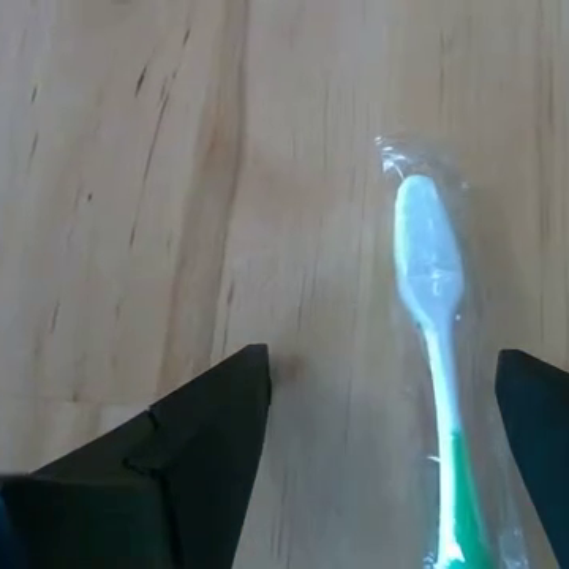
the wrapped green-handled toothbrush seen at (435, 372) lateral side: right
